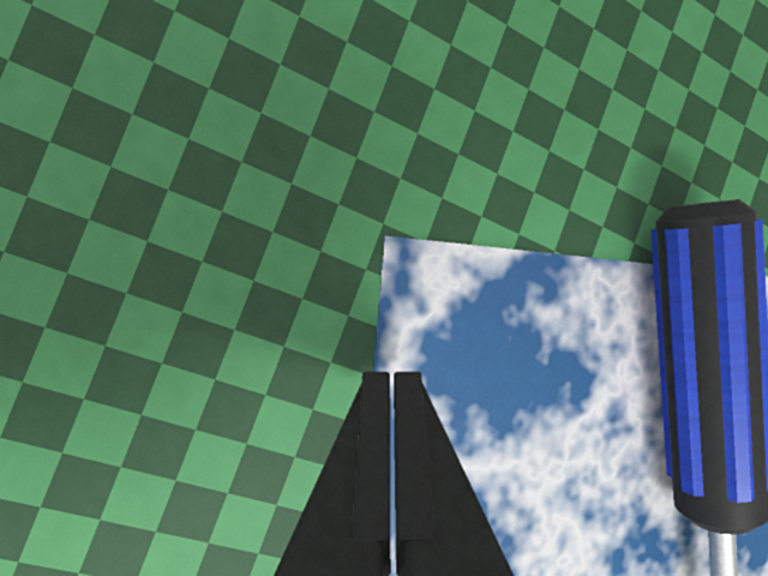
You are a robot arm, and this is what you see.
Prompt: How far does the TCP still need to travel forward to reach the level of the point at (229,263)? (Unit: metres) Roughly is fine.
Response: about 0.01 m

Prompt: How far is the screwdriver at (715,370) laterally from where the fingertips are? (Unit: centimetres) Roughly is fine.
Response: right 7 cm

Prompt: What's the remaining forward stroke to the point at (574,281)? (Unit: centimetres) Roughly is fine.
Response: about 3 cm

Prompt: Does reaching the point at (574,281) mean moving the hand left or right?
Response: right

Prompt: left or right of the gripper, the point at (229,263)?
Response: left

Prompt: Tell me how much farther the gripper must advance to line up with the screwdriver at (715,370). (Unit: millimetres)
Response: about 14 mm

